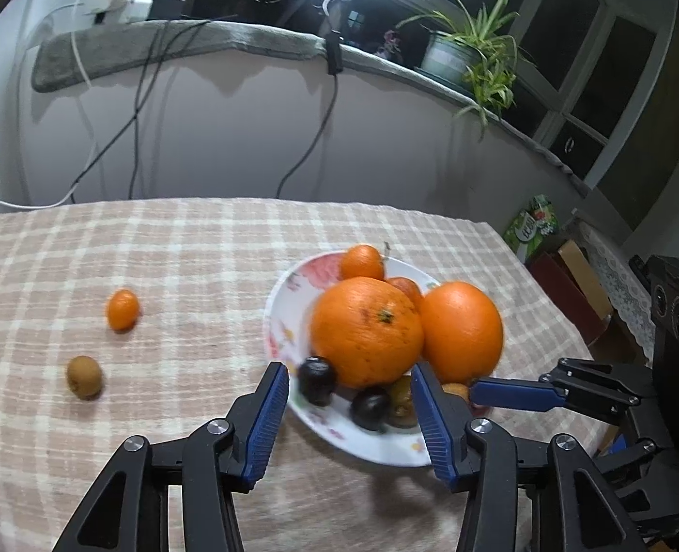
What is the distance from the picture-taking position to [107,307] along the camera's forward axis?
6.23 inches

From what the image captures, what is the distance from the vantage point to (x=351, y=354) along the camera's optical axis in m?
0.16

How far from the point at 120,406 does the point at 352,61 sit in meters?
0.48

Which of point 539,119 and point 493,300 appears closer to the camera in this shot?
point 493,300

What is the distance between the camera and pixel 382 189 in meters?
0.58

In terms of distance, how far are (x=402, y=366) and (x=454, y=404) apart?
3.18 inches

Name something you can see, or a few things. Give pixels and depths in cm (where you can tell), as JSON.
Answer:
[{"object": "small brown fruit", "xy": [84, 377]}, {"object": "small orange fruit", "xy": [122, 309], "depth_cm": 16.2}, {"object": "floral plate", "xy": [283, 309], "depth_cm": 19.4}]

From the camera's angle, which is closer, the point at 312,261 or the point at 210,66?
the point at 312,261

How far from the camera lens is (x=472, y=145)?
1.812 ft

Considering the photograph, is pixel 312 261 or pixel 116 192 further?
pixel 116 192

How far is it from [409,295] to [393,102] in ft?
1.24

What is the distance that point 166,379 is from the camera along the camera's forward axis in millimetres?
158

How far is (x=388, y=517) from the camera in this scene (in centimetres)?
13.4

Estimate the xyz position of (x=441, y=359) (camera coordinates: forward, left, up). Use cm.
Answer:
(17.9, -6.6, -5.4)

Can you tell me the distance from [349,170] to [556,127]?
1873mm

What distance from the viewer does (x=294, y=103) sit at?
39.1 cm

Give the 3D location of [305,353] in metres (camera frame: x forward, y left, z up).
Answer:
(0.189, 0.022, -0.050)

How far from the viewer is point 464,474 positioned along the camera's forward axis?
0.198 feet
